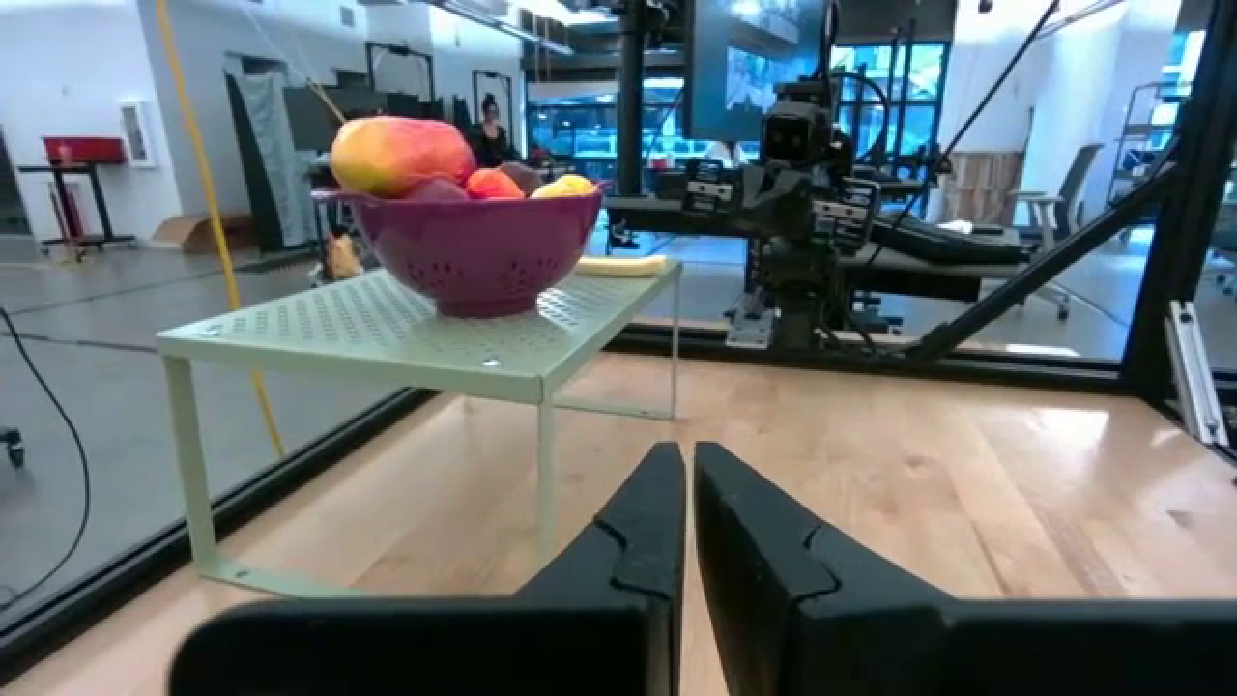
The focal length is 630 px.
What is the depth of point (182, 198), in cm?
505.1
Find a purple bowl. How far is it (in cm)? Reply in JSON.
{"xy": [478, 252], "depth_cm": 32.9}
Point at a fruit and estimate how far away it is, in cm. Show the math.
Position in the image: (393, 153)
Edges: (331, 157), (472, 157)
Apparent size = 472 − 331 = 141 px
Physical size ≈ 8.1 cm
Depth = focal length × physical size / apparent size = 630 × 8.1 / 141 = 36.2 cm
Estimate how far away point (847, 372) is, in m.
0.731
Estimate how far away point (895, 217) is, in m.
1.275
